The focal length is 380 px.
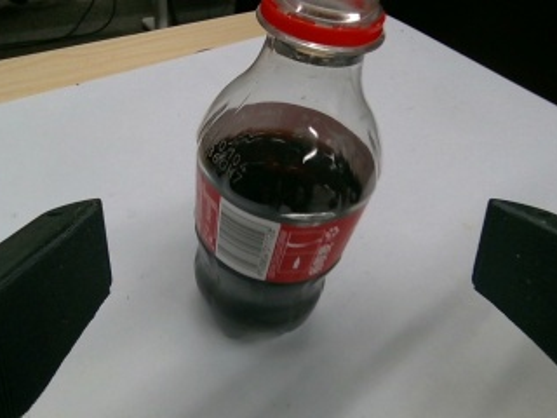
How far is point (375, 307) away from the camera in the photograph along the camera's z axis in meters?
0.207

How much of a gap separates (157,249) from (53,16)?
5.621 feet

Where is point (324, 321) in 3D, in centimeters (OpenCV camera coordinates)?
(2.4, 5.8, 19.6)

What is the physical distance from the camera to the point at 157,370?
0.167 metres

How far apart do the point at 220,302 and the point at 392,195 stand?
6.19 inches

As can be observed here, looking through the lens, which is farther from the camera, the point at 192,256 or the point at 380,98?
the point at 380,98

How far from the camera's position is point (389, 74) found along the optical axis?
383 mm

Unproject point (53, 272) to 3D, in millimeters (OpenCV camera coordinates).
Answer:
(-42, 12, 68)

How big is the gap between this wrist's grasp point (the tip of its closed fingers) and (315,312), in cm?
10.3

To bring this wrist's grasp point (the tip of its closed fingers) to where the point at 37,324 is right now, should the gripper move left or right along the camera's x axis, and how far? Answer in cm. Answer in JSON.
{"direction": "left", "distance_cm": 4.8}

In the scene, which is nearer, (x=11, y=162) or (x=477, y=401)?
(x=477, y=401)

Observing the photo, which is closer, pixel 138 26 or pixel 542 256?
pixel 542 256

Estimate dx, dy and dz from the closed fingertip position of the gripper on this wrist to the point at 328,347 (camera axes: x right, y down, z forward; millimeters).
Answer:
(18, 67, 76)

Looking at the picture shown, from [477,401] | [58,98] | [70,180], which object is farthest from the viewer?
[58,98]

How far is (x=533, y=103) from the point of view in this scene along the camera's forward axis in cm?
39.7

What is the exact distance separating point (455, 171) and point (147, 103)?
245mm

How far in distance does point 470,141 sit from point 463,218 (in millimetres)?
98

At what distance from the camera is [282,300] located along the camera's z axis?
15.1 cm

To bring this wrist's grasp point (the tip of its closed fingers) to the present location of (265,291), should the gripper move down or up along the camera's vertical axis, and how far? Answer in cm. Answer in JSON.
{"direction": "down", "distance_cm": 3.0}

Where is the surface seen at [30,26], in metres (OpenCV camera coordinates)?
(-0.949, -0.695, 1.402)

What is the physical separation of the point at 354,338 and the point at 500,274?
116mm

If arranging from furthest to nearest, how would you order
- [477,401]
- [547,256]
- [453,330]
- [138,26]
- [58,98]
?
1. [138,26]
2. [58,98]
3. [453,330]
4. [477,401]
5. [547,256]

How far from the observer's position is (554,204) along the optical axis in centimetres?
29.2

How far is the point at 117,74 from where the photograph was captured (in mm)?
309

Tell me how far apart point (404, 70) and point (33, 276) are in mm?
404

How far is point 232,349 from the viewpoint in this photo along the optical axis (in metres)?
0.179

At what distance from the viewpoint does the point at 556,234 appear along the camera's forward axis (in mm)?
77
